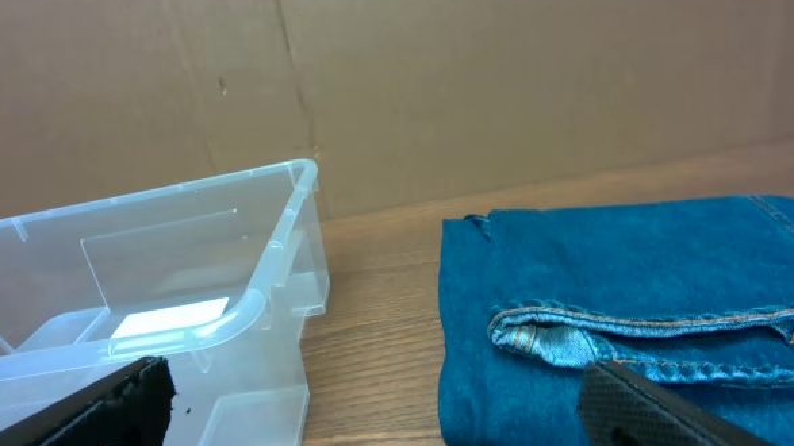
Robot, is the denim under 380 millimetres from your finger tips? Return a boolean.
true
